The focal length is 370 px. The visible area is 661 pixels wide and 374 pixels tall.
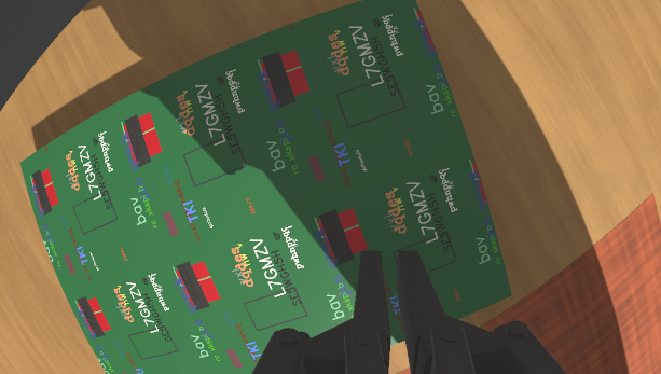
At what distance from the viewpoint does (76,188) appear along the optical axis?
12.5 cm

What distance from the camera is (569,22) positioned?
5.14 inches

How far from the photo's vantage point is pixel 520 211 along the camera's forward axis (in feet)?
0.458

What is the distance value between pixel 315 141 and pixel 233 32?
0.059 meters

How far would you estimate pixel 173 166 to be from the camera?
4.84 inches

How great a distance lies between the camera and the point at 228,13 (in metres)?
0.134

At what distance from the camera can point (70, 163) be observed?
12.4 centimetres

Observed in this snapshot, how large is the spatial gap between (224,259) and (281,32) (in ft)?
0.266

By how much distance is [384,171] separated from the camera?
0.122 m

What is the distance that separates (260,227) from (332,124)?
0.043 m

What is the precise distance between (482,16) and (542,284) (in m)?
0.121

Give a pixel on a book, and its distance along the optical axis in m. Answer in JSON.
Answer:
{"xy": [263, 199], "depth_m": 0.124}

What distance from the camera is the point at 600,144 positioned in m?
0.136

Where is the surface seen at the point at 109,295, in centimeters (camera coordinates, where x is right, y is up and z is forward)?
(-9.1, -4.5, 12.9)

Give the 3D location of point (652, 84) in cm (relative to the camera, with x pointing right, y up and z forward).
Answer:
(16.4, 5.2, 13.2)
